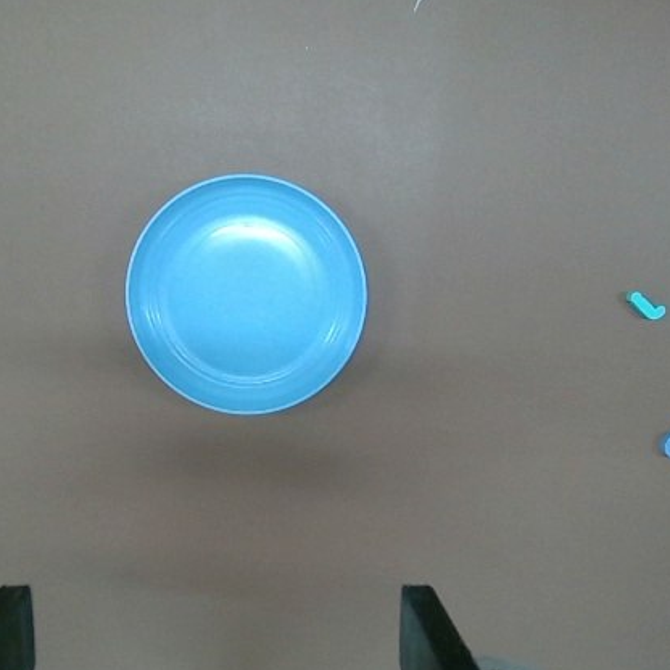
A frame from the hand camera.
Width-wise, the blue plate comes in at 19.9 centimeters.
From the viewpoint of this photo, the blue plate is 52.9 centimeters away.
